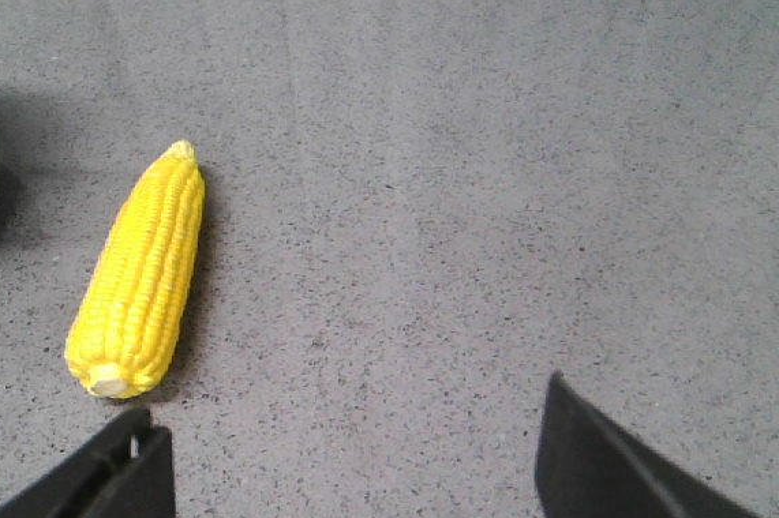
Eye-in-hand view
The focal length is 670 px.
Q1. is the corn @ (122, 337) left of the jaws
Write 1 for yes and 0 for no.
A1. 1

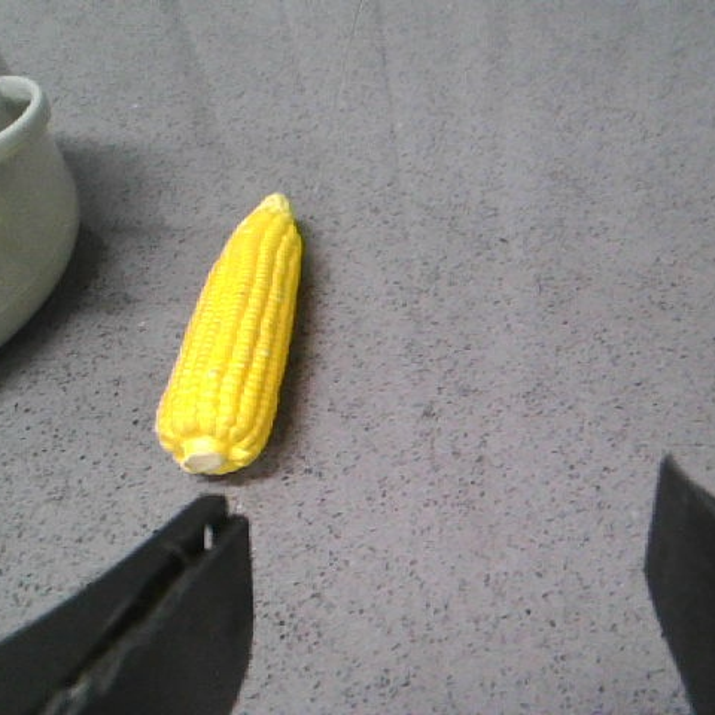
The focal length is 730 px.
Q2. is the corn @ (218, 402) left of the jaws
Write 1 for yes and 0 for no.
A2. 1

